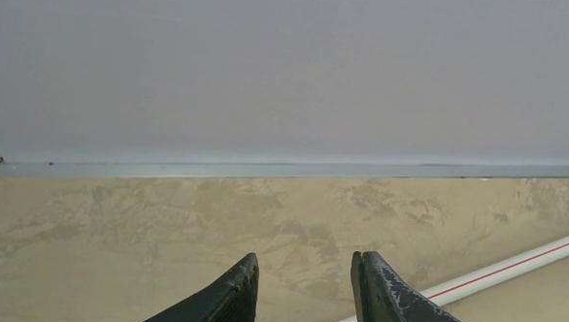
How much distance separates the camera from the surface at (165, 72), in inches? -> 18.8 in.
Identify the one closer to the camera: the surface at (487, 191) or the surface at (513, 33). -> The surface at (513, 33).
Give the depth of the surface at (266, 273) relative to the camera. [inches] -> 19.6 in.
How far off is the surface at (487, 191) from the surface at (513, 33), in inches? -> 9.7 in.
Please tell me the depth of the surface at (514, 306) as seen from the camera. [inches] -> 19.3 in.
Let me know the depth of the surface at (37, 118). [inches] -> 20.9 in.
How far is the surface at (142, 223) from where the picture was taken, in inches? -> 20.7 in.
